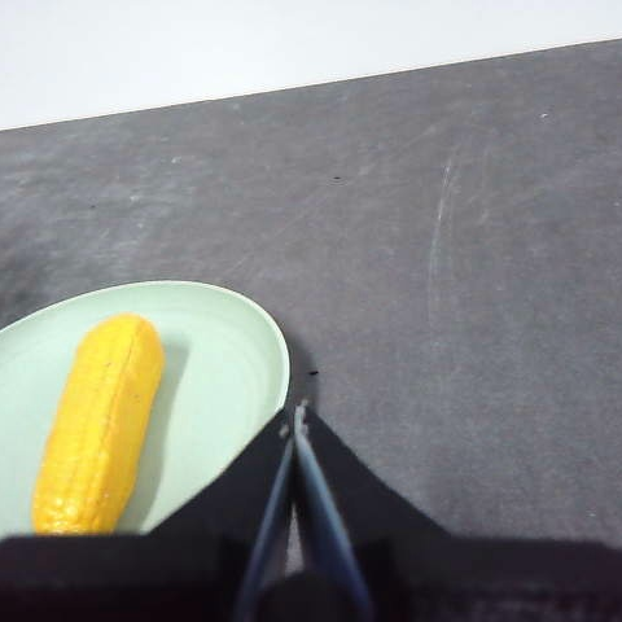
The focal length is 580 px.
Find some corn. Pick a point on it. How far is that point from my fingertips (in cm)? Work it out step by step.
Where the fingertips would meet: pixel (295, 421), depth: about 13.4 cm
Corn: pixel (87, 473), depth: about 23.2 cm
Forward = object depth - fingertip depth = 23.2 - 13.4 = 9.8 cm
Right of the fingertips: about -8.2 cm
Down from the fingertips: about 3.9 cm
Distance = sqrt(forward^2 + right^2 + down^2) = sqrt(9.8^2 + (-8.2)^2 + 3.9^2) = 13.4 cm
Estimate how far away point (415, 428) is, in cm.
27.0
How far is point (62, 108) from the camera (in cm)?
78.3
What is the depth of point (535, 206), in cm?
40.9
